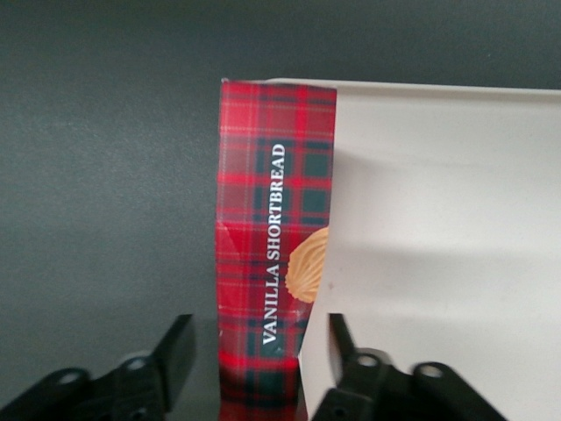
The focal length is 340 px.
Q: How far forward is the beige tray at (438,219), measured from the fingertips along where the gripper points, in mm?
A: 69 millimeters
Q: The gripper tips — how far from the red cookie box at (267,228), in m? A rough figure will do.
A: 0.06 meters
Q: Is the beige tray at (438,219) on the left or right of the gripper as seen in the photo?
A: Right
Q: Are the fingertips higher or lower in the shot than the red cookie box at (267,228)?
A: Lower
